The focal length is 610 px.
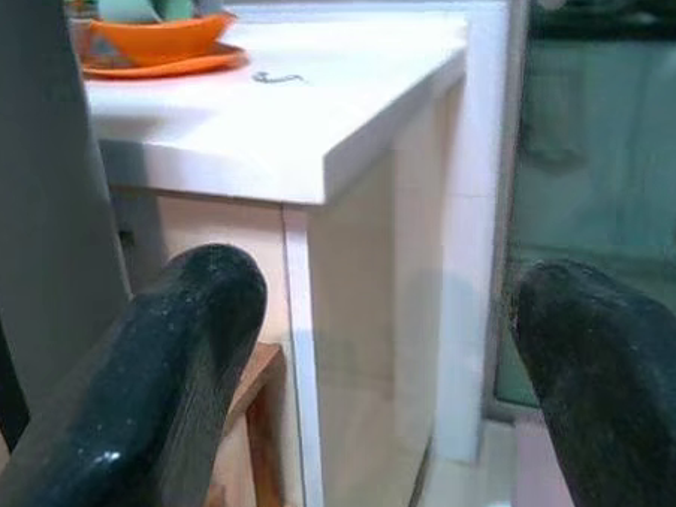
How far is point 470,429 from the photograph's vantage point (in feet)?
3.584

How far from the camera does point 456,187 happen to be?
96.6 cm

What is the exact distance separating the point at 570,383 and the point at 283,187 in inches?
14.28

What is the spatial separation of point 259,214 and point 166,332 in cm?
38.3

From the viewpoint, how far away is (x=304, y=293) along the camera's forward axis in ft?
1.551

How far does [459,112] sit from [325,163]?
1.834 ft

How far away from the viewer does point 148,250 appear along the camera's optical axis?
1.601ft

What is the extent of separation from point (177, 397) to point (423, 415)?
971 mm

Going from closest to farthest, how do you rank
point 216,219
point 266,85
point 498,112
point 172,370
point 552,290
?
point 172,370 → point 552,290 → point 216,219 → point 266,85 → point 498,112

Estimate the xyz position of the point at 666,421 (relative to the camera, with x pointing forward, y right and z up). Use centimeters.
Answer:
(6.2, 3.3, -1.7)

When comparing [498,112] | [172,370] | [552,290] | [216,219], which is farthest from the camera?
[498,112]

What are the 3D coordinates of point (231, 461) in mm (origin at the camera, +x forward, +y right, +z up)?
(530, -91, -177)

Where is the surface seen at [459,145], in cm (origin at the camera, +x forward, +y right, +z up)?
(94.7, 19.0, 16.9)

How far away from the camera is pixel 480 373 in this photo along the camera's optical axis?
3.513 feet

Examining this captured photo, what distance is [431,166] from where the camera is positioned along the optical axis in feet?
2.705

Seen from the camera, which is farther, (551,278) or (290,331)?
(290,331)

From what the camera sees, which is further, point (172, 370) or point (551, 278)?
point (551, 278)

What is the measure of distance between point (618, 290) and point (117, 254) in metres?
0.296

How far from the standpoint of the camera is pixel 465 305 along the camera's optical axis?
1.030 m

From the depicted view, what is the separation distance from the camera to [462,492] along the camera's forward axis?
111.5cm

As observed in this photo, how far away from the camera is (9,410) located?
26.7 centimetres

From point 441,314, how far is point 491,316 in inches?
3.59

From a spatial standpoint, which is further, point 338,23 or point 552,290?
point 338,23
